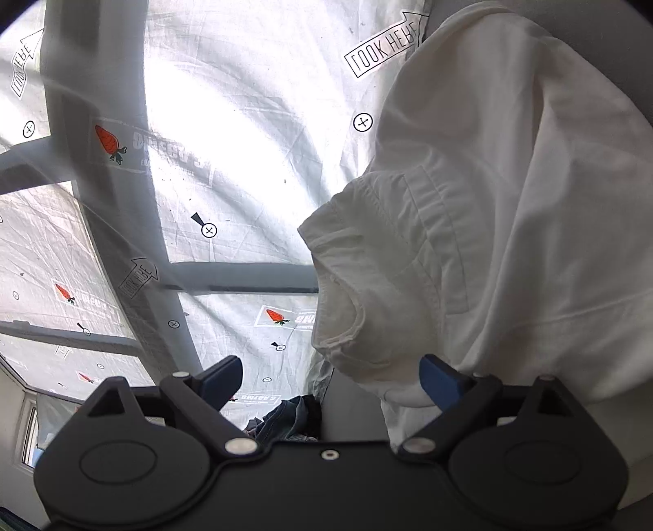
Please report the distance between the lens and point 215,71. Looking through the camera, point 215,71 is about 11.6 inches away.
Tell me the distance between point 202,346 and point 199,272. Measured in 3D, the distance from point 202,346 to point 199,272 is 10.3 inches.
Compute the depth of point 241,138 in camera coordinates. Point 241,138 lies at roughly 14.5 inches from the camera.
Depth of point 202,346 from the viewer? From where the picture was taken, point 202,346 is about 27.5 inches away.
